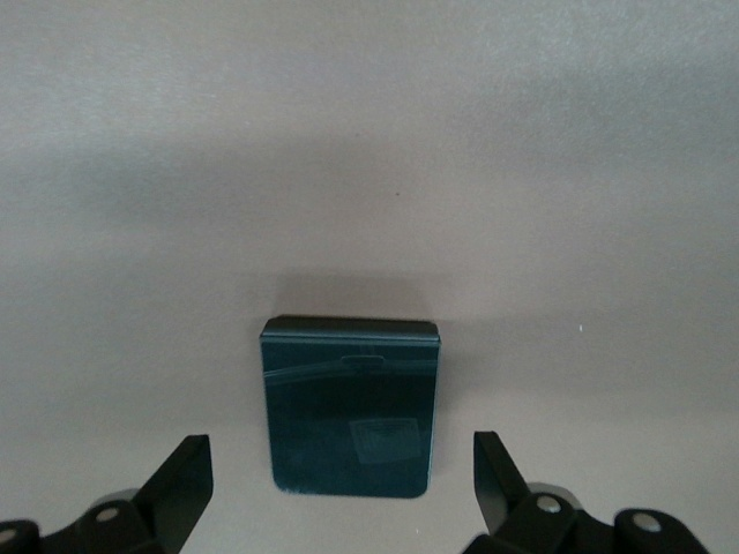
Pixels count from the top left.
Question: depth of the black phone at (350, 407)
Answer in m. Return JSON.
Answer: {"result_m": 0.180}

Question: Estimate how far from the lens the point at (331, 420) is. Answer in m. Return JSON.
Answer: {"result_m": 0.182}

Question: Range to the point at (427, 212)? Answer in m. Return JSON.
Answer: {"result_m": 0.170}

Question: Depth estimate for the point at (522, 90), please. Answer in m. Return JSON.
Answer: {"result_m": 0.153}

Question: What's the 3D distance the point at (171, 178) to the black phone at (350, 407)? Answer in m. Return JSON.
Answer: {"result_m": 0.114}

Question: The point at (435, 343) is how far from the point at (522, 90)? Answer in m. Return JSON.
Answer: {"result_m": 0.095}

Question: The point at (171, 178) — depth? Answer in m. Return JSON.
Answer: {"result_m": 0.169}

Question: What's the depth to the point at (435, 343)? Answer in m. Return JSON.
Answer: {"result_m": 0.171}

